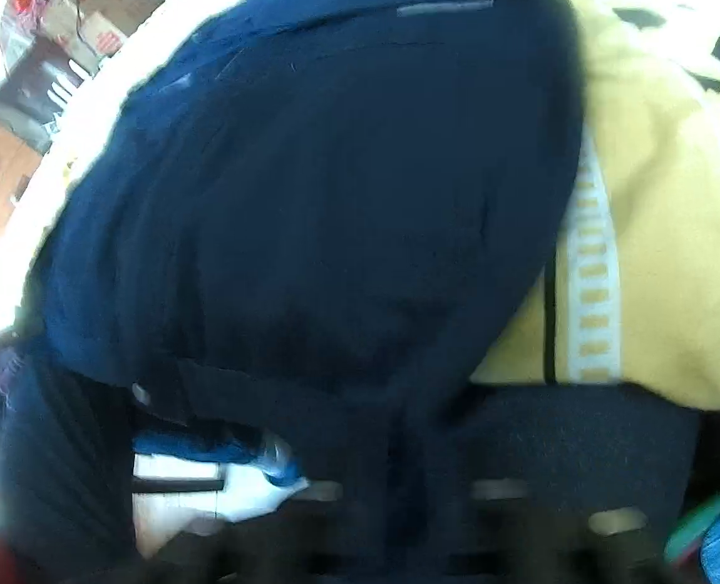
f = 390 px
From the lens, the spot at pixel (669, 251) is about 10.1 centimeters away.
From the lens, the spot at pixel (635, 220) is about 11.1 centimeters away.
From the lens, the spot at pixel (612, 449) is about 10.2 centimeters away.
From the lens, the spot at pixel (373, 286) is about 14.6 centimeters away.
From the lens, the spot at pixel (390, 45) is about 21.1 centimeters away.
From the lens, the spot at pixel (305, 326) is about 15.8 centimeters away.
